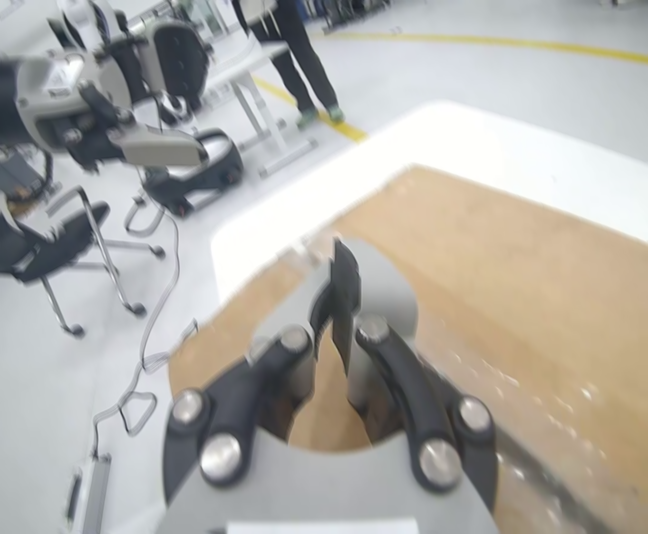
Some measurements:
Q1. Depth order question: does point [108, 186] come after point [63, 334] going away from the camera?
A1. yep

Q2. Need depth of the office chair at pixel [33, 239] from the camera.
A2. 1.34 m

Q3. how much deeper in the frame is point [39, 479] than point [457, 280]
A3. 0.99 m

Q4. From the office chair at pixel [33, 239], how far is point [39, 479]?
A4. 1.05 m

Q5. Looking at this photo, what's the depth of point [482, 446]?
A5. 0.06 m

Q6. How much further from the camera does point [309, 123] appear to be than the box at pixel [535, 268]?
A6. 2.24 m

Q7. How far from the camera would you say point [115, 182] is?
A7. 3.09 m

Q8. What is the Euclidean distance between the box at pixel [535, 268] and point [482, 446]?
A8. 0.11 m

